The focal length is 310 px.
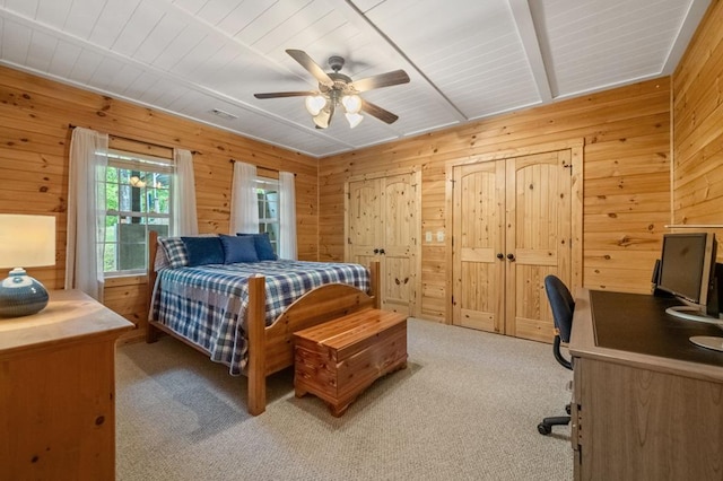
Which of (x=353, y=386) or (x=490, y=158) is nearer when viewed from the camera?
(x=353, y=386)

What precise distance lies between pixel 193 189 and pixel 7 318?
267 centimetres

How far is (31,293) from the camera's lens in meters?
1.29

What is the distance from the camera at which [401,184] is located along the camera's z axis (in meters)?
4.45

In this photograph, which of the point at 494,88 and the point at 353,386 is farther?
the point at 494,88

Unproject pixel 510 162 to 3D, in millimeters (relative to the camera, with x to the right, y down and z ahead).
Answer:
(1706, -902, 3516)

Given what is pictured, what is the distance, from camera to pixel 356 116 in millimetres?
2523

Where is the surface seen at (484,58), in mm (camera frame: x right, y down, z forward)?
(991, -1475, 2475)

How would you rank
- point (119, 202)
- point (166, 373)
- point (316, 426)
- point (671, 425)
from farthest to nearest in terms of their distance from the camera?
1. point (119, 202)
2. point (166, 373)
3. point (316, 426)
4. point (671, 425)

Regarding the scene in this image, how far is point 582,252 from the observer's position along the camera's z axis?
311 cm

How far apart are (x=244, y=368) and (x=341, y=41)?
2406 mm

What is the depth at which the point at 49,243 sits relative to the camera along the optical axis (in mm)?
1386

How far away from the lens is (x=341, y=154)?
5.14 meters

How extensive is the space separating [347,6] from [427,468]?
8.58ft

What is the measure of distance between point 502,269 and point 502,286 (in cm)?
20

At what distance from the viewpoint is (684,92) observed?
7.88 feet

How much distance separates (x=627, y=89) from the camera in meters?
2.89

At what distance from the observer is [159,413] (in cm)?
199

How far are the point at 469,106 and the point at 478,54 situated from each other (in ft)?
3.25

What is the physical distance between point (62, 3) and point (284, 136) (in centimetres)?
255

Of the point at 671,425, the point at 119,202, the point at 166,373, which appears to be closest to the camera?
the point at 671,425

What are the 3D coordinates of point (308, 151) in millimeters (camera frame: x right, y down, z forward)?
(-881, -1487, 5133)

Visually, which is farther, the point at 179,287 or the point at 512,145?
the point at 512,145
